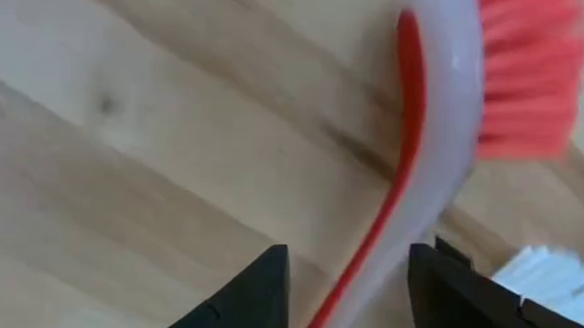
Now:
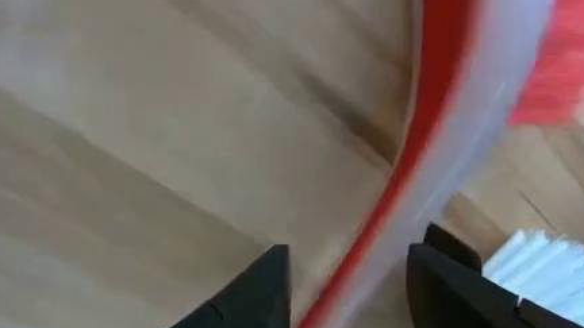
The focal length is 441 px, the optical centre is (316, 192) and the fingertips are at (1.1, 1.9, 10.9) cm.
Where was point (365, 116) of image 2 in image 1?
[373, 152]
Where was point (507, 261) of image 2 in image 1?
[517, 272]
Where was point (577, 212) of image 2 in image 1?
out of view
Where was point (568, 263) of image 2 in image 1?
[562, 271]
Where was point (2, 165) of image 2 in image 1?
[119, 203]
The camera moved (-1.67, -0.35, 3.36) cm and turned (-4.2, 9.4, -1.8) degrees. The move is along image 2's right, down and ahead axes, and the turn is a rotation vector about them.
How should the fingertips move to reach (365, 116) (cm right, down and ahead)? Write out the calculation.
Same point in image 1: (373, 152)
Lens distortion: small
Corrected for the turn = (373, 152) rotated by (4.2, -9.4, 1.8) degrees = (302, 120)
Parallax in x = 302 - 365 = -63 px
Pixels from centre = 302 - 316 = -14 px
Depth = (focal length · move right - pixels from centre · move ahead) / parallax = (441 · (-1.67) - (-14) · 3.36) / (-63) = (-736.47 - (-47.04)) / (-63) = -689.43 / (-63) = 10.9 cm
Right of the camera = (x - centre x) · depth / focal length = (365 - 316) · 10.9 / 441 = 1.2 cm
Down from the camera = (y - centre y) · depth / focal length = (116 - 192) · 10.9 / 441 = -1.9 cm
Offset = (right, down, depth) - fingertips = (1.2, -1.9, 10.9) - (1.1, 1.9, 10.9) = (0.1, -3.8, 0.0) cm
Between the fingers? no
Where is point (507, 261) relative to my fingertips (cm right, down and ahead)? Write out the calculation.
Same point in image 1: (517, 272)
Lens distortion: small
Corrected for the turn = (517, 272) rotated by (4.2, -9.4, 1.8) degrees = (432, 240)
Parallax in x = 432 - 507 = -75 px
Pixels from centre = 432 - 316 = 116 px
Depth = (focal length · move right - pixels from centre · move ahead) / parallax = (441 · (-1.67) - 116 · 3.36) / (-75) = (-736.47 - 389.76) / (-75) = -1126.23 / (-75) = 15.0 cm
Right of the camera = (x - centre x) · depth / focal length = (507 - 316) · 15.0 / 441 = 6.5 cm
Down from the camera = (y - centre y) · depth / focal length = (261 - 192) · 15.0 / 441 = 2.3 cm
Offset = (right, down, depth) - fingertips = (6.5, 2.3, 15.0) - (1.1, 1.9, 10.9) = (5.4, 0.4, 4.1) cm
Between the fingers? no
